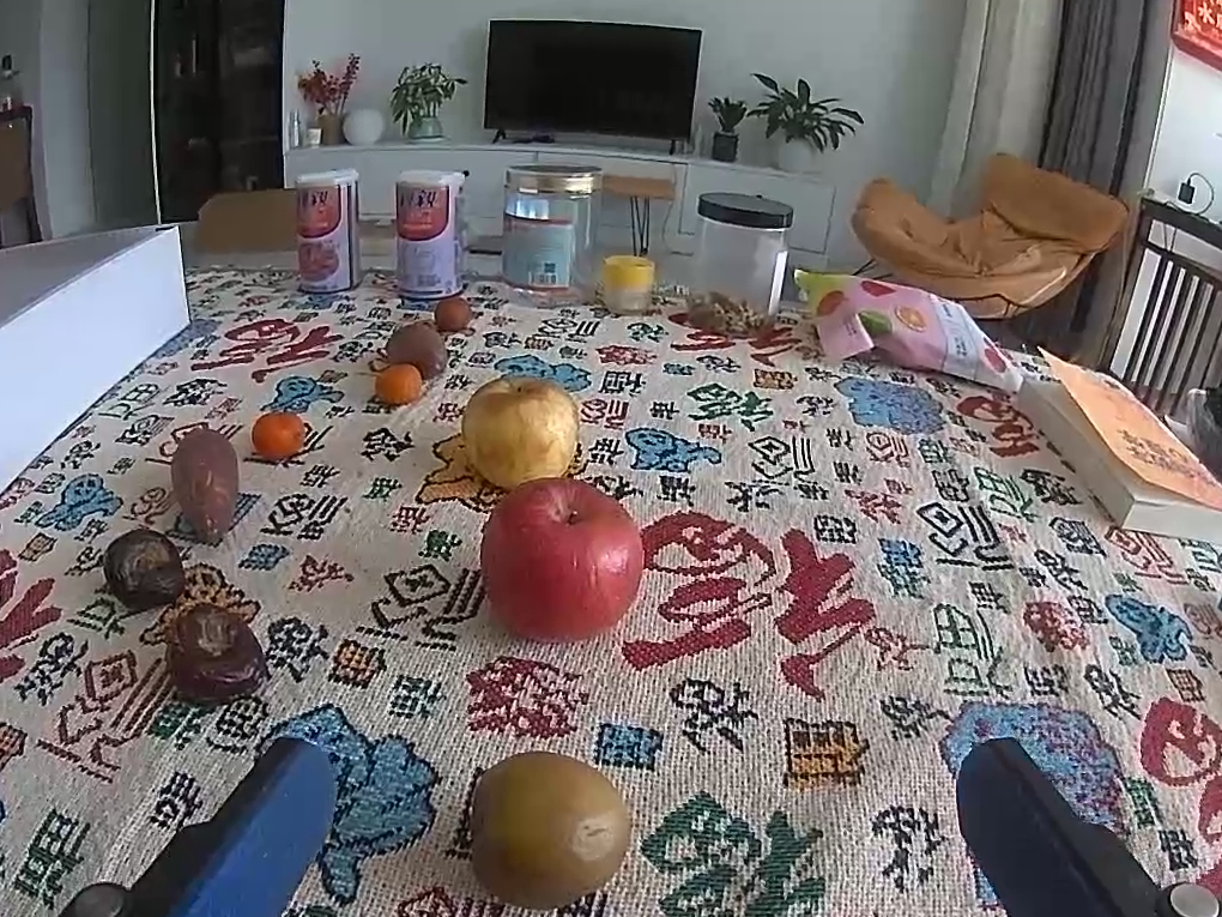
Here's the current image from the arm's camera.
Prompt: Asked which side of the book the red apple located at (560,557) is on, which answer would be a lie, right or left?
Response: right

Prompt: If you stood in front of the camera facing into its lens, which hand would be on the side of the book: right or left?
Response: left

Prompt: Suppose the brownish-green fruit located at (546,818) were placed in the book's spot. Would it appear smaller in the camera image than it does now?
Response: yes

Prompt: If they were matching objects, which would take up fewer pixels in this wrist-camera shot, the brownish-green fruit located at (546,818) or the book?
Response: the book

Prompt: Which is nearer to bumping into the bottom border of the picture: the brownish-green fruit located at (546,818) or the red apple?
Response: the brownish-green fruit

